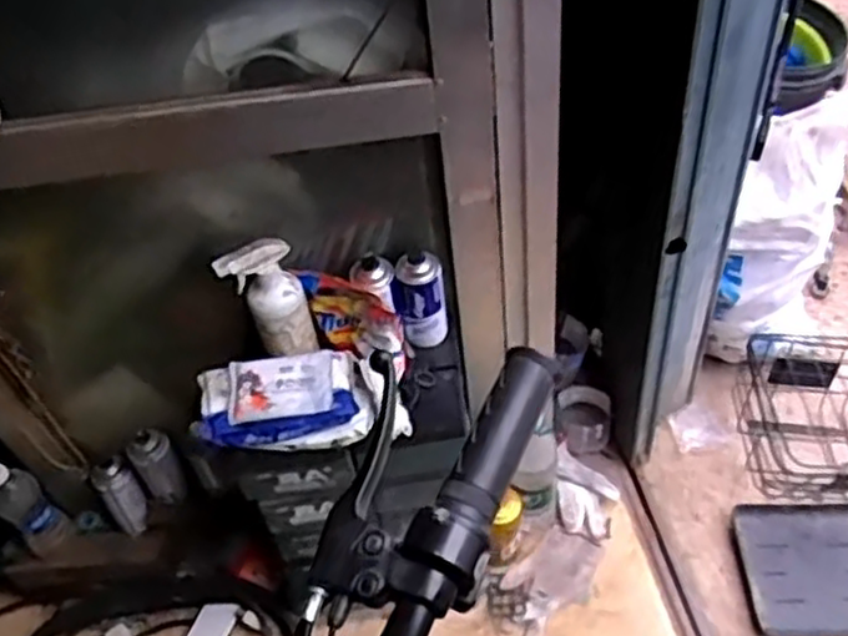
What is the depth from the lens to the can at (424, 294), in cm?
117.1
